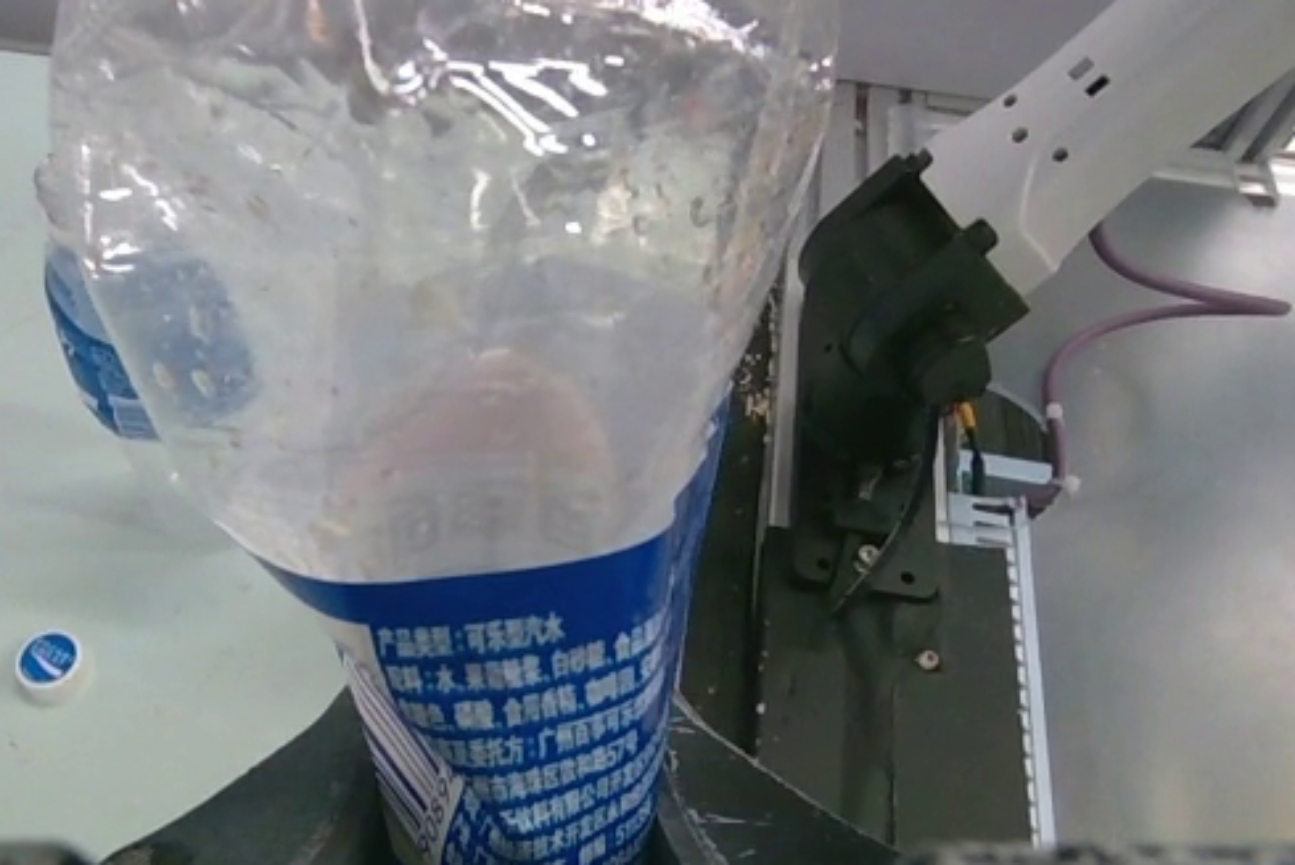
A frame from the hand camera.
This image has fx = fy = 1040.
Input: In a selfie-style mirrored version of this photo, is the white cap at (x=51, y=667) on the left side?
Output: No.
Input: Pushing the white cap at (x=51, y=667) away from the bottle at (x=484, y=149): left or right, camera view?
Output: Left.
